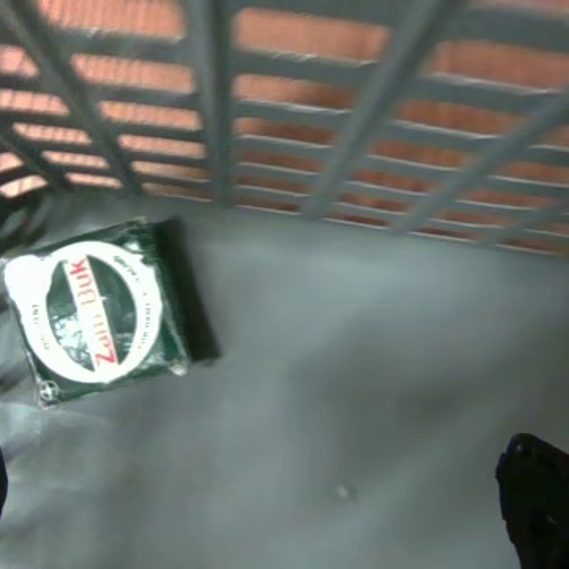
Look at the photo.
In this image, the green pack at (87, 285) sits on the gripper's left.
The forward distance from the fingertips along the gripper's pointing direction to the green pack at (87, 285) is 4.4 inches.
